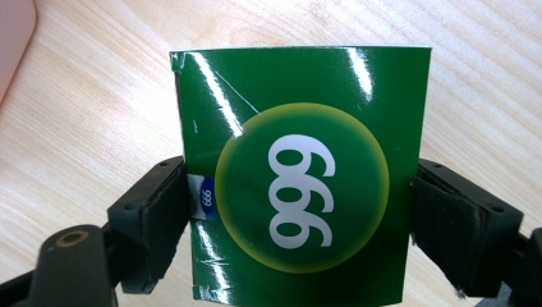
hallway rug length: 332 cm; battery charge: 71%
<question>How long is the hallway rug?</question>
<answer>The hallway rug is 332 cm long.</answer>
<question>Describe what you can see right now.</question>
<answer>A shiny green box with a yellow-green circle and white digits on it sits between two black gripper fingers, above a pale wood-grain surface.</answer>
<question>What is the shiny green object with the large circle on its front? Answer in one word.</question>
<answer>Box</answer>
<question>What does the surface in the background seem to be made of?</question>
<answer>Light-coloured wood</answer>
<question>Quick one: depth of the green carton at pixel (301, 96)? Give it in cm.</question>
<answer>around 7.7 cm</answer>
